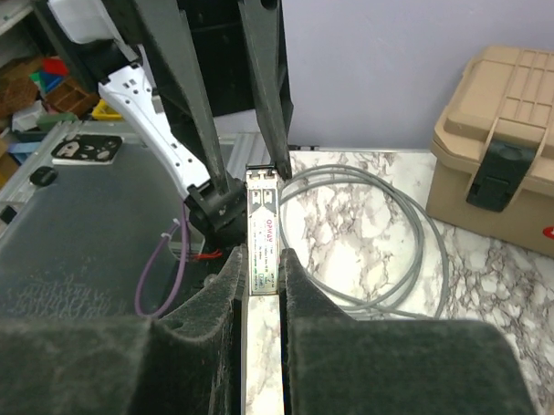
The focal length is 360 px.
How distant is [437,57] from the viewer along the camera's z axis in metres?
0.610

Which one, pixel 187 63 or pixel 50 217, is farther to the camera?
pixel 50 217

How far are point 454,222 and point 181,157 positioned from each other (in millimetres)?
444

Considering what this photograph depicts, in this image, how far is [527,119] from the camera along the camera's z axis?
0.425 meters

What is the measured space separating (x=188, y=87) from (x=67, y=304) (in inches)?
22.43

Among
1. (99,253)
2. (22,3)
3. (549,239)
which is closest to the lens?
(549,239)

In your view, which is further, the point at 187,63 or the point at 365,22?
the point at 365,22

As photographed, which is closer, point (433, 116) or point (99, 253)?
point (99, 253)

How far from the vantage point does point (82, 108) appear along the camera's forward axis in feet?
7.184

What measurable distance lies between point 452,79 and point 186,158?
48.9 centimetres

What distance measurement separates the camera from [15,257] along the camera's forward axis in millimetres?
661

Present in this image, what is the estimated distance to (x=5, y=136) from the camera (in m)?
2.063

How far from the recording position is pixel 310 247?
0.603 metres

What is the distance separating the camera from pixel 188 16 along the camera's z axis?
0.179 m

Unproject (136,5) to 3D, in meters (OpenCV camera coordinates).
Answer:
(-0.059, -0.085, 0.151)

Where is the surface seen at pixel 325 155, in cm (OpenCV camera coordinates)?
(10.1, -10.8, 74.5)

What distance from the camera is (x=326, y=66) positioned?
26.06 inches

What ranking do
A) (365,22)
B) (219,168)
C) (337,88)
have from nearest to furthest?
(219,168), (365,22), (337,88)

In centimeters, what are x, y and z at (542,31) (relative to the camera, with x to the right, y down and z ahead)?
(42.0, -27.9, 55.1)

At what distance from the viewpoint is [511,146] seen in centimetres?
42.0

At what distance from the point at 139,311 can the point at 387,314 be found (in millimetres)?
374

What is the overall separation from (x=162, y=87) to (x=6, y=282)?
630mm

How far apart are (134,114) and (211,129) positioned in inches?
15.61
